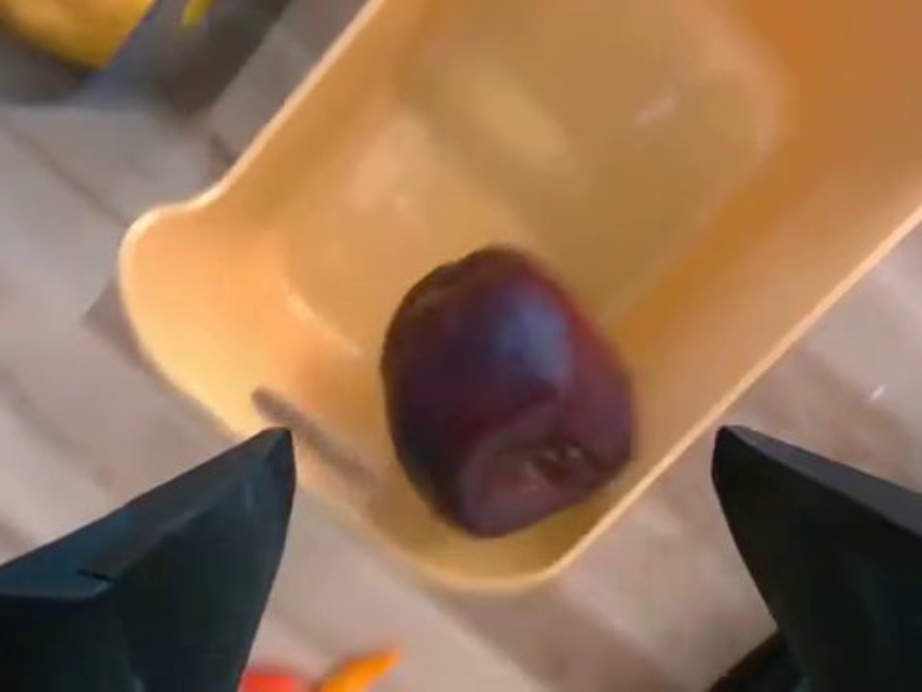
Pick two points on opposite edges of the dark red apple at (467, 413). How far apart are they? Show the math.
True span ~ 5.8 cm
Opposite edges: (399, 459), (594, 329)
Span in the image = sqrt((594 - 399)**2 + (459 - 329)**2) = 234 px
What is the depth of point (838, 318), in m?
0.242
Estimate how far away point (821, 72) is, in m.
0.190
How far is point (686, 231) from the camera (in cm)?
22.8
